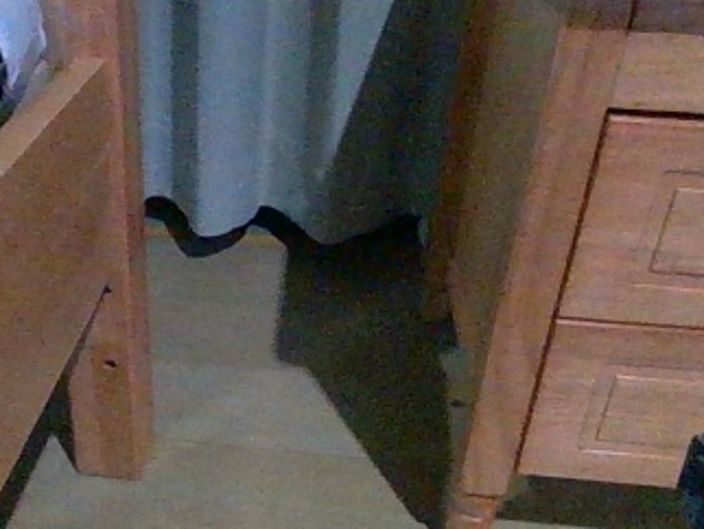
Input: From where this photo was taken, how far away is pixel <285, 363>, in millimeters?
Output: I'd estimate 896 mm.
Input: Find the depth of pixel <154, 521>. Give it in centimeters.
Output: About 70.5 cm from the camera.
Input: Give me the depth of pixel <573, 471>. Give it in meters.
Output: I'd estimate 0.649 m.
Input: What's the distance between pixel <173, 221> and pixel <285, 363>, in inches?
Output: Around 12.9 in, point to point.
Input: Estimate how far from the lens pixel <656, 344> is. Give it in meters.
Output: 0.582 m from the camera.
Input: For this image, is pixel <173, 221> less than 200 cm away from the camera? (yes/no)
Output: Yes
